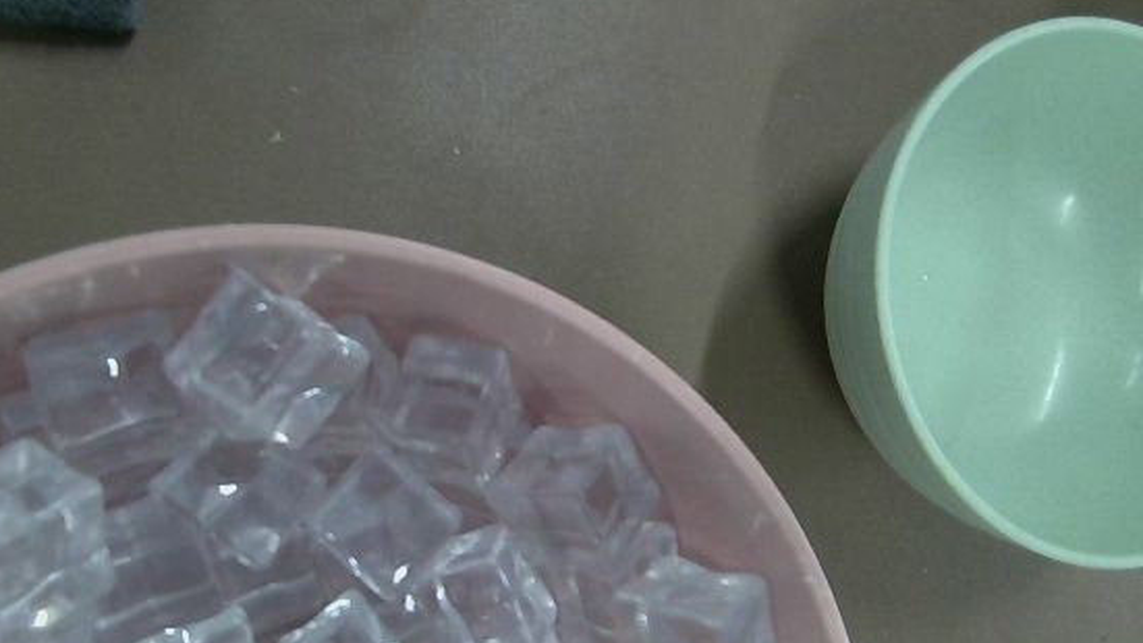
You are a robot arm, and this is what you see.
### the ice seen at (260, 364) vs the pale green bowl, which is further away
The pale green bowl

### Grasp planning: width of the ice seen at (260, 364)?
About 2.8 cm

